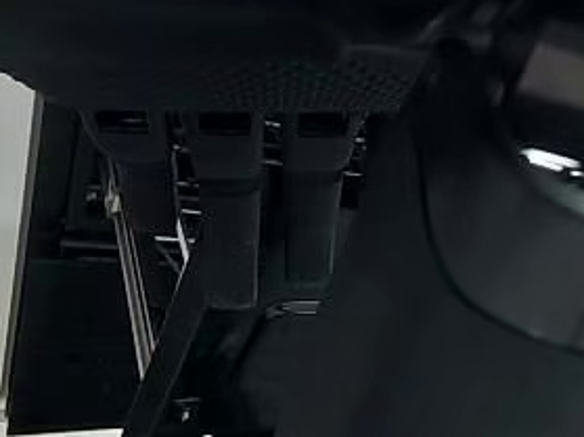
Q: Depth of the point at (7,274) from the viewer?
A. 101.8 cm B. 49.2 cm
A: B.
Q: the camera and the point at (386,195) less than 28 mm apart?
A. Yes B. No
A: B.
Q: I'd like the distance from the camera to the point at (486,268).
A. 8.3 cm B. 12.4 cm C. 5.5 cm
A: C.
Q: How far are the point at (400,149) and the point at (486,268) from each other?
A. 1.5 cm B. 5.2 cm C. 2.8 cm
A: A.
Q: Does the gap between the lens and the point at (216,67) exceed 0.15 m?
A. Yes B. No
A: B.
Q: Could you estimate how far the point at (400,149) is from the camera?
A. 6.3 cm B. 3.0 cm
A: A.
